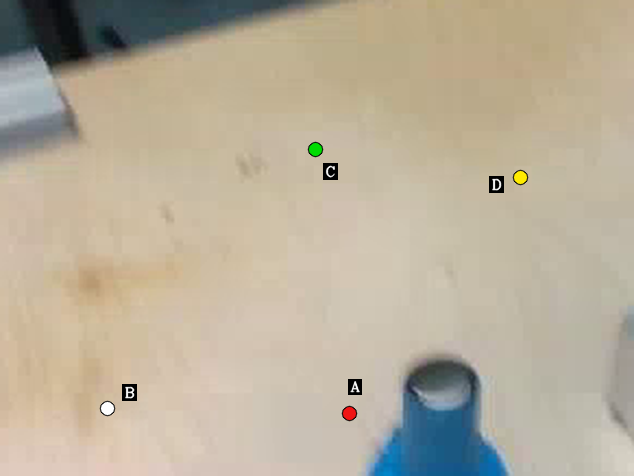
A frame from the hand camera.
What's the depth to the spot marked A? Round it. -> around 20 in
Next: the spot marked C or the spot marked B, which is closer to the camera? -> the spot marked B
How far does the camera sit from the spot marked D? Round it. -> around 23 in
